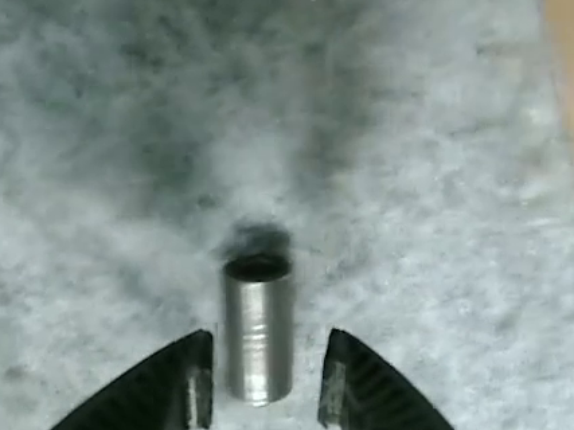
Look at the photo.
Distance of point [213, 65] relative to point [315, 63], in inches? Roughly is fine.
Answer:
approx 1 in
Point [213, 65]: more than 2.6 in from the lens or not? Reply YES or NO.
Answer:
YES.
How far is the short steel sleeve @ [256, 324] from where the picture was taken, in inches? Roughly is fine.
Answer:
About 6 in from the camera.
